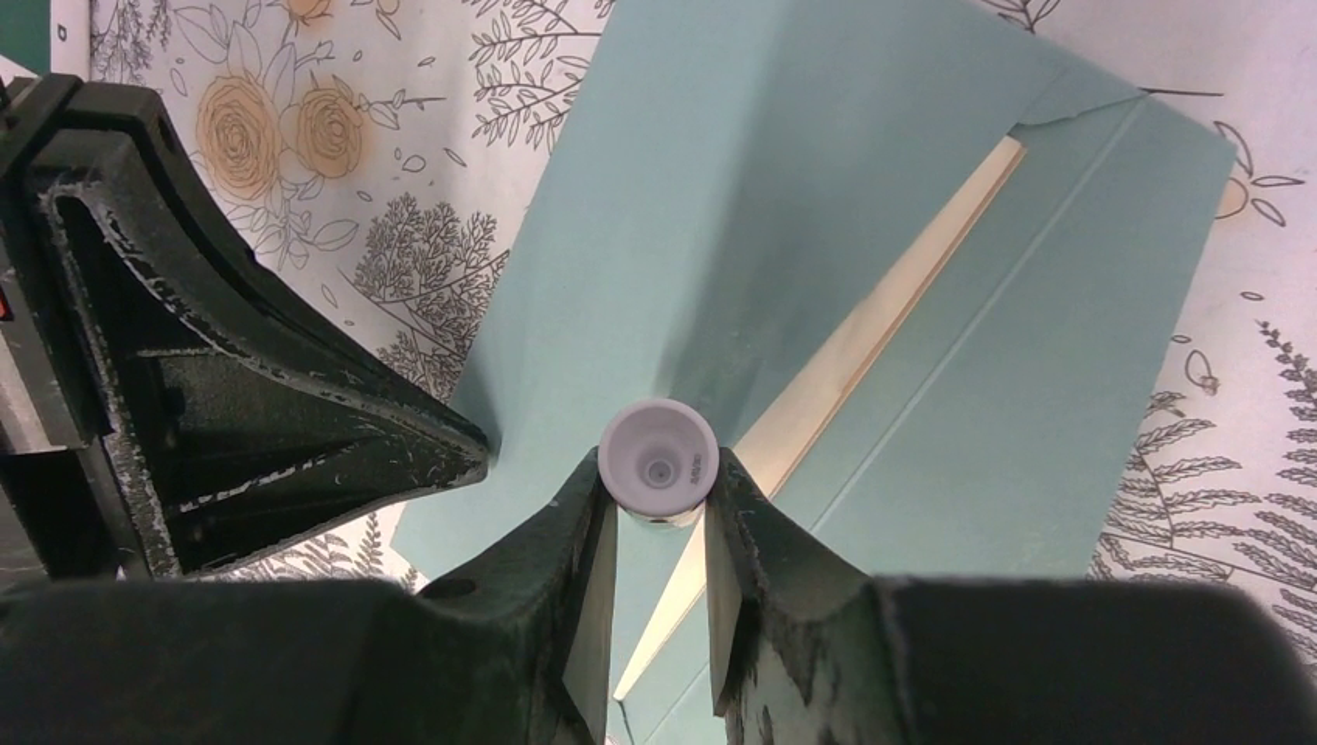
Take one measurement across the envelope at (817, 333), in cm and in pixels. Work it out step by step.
Actual size: about 15.4 cm
Edge pixels: (524, 226), (1126, 447)
Size in pixels = sqrt((1126 - 524)^2 + (447 - 226)^2) = 641 px
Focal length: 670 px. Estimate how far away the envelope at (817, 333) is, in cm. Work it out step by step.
Depth = focal length * actual size / size in pixels = 670 * 15.4 / 641 = 16.1 cm
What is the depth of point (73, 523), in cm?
13.3
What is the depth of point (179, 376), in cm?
14.1
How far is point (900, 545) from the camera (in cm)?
16.5
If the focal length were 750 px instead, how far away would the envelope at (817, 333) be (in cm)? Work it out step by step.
Depth = focal length * actual size / size in pixels = 750 * 15.4 / 641 = 18.0 cm
